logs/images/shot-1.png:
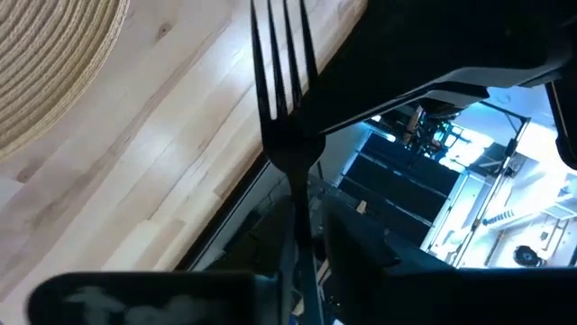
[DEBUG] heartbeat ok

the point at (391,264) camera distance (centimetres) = 6.1
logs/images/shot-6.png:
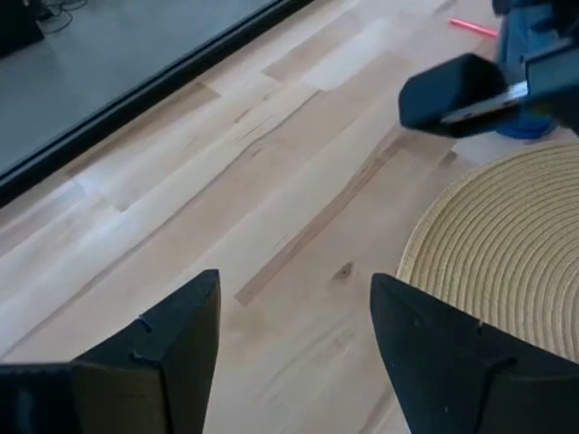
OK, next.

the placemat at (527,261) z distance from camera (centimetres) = 28.5
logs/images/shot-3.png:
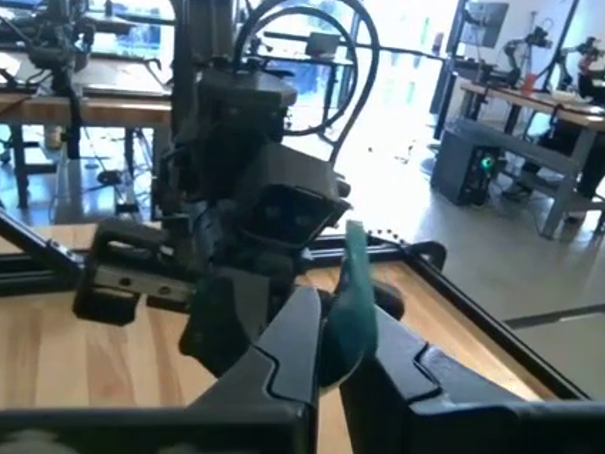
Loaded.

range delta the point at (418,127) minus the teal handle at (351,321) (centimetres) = 467.7
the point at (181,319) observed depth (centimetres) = 55.7
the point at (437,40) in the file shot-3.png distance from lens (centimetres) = 457.8
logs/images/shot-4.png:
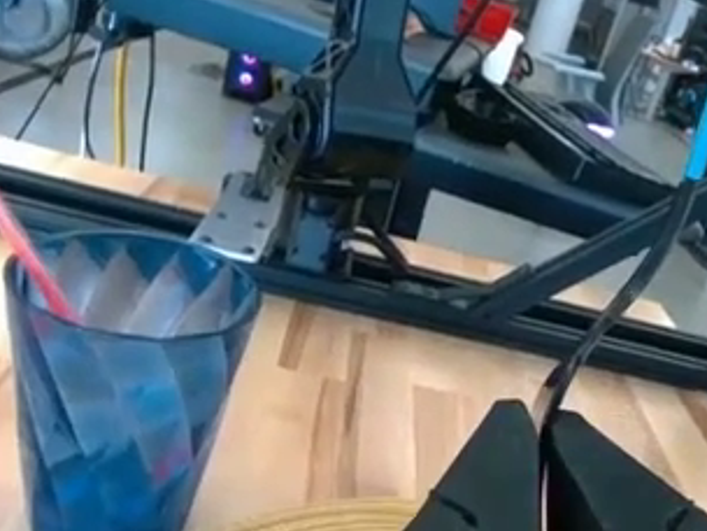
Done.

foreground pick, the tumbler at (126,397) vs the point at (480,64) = tumbler at (126,397)
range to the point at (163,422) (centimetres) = 28.8
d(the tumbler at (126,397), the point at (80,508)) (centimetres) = 5.9
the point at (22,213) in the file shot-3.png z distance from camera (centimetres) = 221.8
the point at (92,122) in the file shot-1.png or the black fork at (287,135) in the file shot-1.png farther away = point at (92,122) in the file shot-1.png
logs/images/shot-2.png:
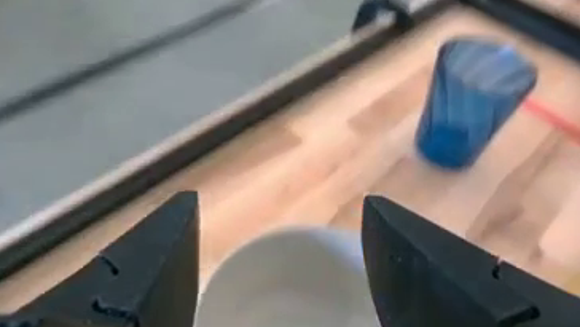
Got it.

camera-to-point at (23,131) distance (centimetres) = 155.5
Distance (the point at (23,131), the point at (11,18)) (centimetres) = 61.5
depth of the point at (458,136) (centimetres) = 46.0
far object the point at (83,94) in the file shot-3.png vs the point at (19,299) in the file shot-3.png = point at (83,94) in the file shot-3.png
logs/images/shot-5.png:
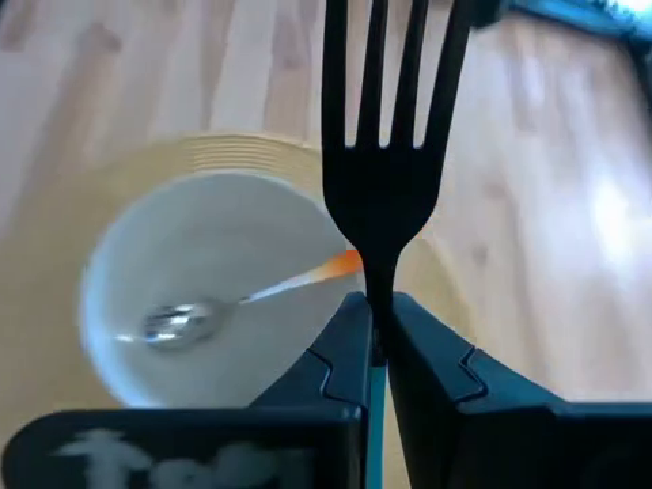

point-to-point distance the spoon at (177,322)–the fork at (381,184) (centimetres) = 25.2
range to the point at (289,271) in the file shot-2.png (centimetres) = 41.0
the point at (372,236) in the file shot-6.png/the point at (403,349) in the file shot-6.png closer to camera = point at (403,349) in the file shot-6.png
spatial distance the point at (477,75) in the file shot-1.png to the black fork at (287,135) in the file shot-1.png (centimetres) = 6.7
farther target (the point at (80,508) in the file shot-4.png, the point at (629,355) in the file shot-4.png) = point at (629,355) in the file shot-4.png
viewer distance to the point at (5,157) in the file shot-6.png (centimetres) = 166.1
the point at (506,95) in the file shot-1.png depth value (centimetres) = 351.0
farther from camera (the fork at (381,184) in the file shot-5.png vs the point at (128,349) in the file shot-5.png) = point at (128,349) in the file shot-5.png
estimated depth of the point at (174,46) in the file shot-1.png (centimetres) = 25.9
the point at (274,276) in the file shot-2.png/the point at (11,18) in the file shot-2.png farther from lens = point at (11,18) in the file shot-2.png
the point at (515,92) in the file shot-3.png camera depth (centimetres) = 346.4
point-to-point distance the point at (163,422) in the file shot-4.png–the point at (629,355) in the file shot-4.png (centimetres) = 40.3
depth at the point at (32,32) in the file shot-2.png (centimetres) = 183.8
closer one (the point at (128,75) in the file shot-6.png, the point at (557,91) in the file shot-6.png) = point at (557,91) in the file shot-6.png
